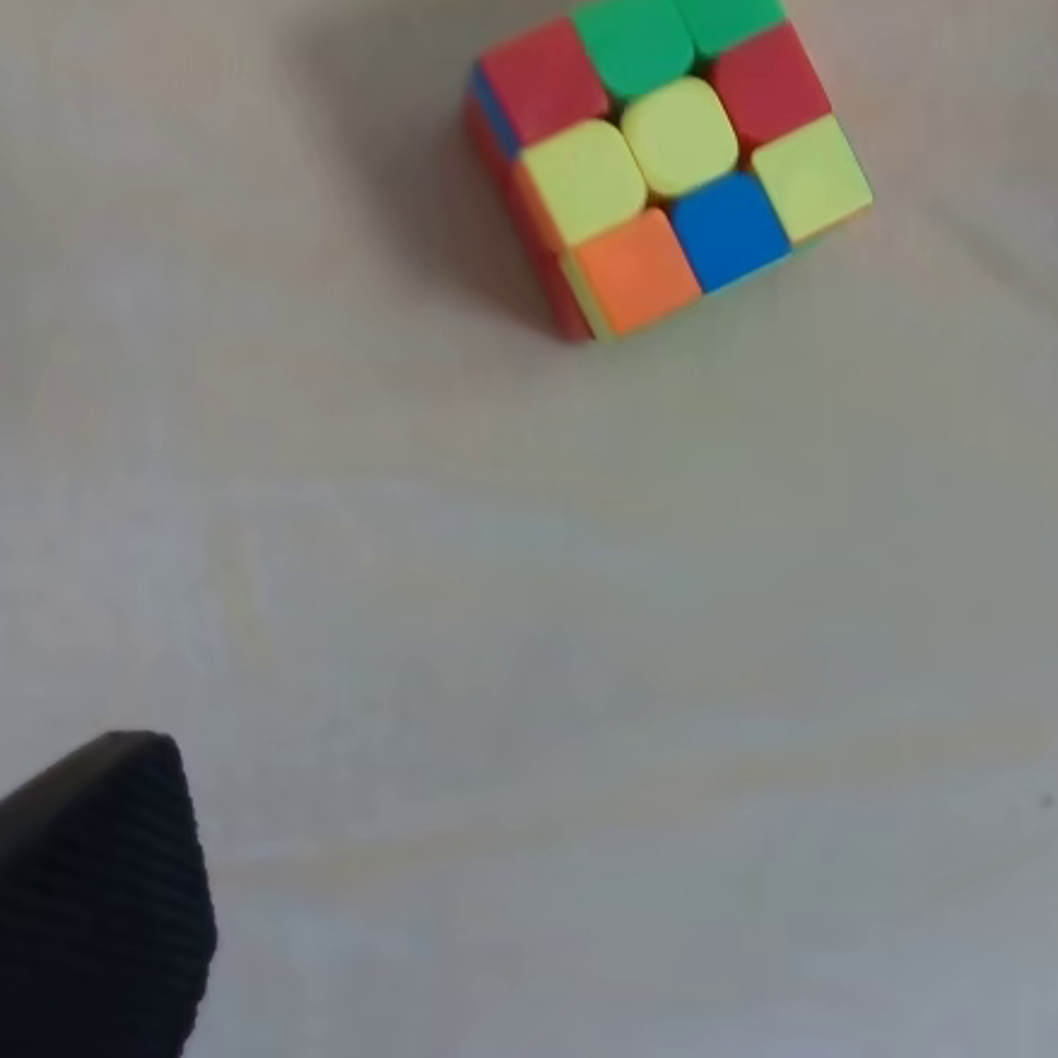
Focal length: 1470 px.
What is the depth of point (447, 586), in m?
0.309
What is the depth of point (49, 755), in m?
0.292
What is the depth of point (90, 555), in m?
0.291
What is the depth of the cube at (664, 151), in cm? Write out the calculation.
Physical size ≈ 5.5 cm
Edge pixels: (592, 1), (729, 286)
Size in pixels = √((729 − 592)² + (286 − 1)²) = 316 px
Distance = focal length × physical size ÷ size in pixels = 1470 × 5.5 ÷ 316 = 25.6 cm
